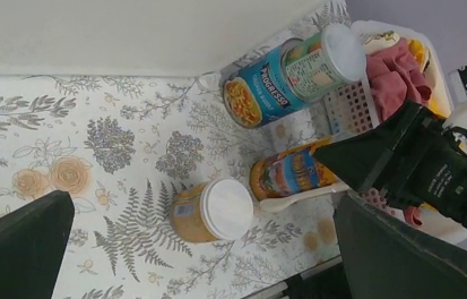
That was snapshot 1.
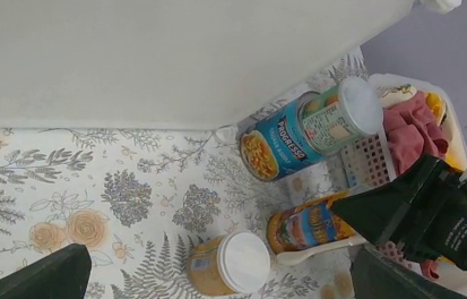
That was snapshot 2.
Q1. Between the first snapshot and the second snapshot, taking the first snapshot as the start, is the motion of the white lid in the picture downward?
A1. yes

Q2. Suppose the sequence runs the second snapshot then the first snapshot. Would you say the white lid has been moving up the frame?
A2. yes

